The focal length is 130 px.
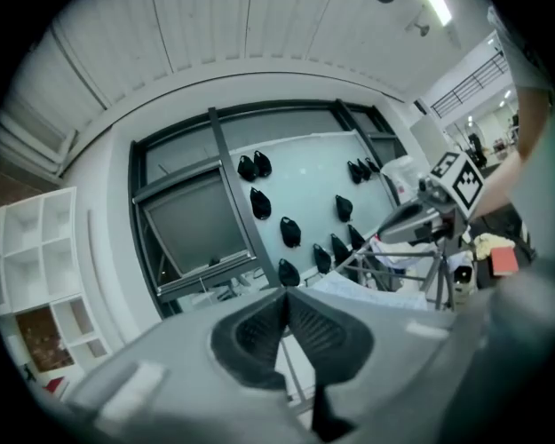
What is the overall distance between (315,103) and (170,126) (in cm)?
169.3

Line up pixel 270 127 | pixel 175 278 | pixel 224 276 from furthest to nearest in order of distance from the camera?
pixel 270 127, pixel 175 278, pixel 224 276

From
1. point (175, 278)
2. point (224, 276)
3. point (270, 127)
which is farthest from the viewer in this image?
point (270, 127)

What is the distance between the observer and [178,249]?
1058 millimetres

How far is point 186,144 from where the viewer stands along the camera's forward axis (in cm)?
110.8

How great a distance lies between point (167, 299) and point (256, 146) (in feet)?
4.825

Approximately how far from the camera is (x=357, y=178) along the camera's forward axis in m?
1.212

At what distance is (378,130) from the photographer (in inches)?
64.03

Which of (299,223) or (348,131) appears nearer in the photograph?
(299,223)

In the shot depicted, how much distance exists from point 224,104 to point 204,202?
1.031 m

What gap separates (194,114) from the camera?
1.013 metres

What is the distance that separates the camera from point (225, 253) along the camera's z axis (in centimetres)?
115.2

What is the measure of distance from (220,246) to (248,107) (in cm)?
144.8

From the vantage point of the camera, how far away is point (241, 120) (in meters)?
1.233

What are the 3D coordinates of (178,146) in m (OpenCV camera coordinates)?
(-1.009, -0.772, 1.092)

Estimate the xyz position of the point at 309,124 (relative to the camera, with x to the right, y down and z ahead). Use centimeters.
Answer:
(37.1, -115.6, 136.2)

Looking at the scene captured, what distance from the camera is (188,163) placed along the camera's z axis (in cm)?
109.2

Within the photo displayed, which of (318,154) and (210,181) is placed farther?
(318,154)

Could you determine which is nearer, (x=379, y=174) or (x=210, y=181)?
(x=210, y=181)

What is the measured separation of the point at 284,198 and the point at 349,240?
2.303 ft

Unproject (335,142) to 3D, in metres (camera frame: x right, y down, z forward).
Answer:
(0.639, -0.891, 1.298)

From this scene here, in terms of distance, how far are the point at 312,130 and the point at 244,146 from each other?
2.741 feet

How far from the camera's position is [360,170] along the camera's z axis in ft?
3.920
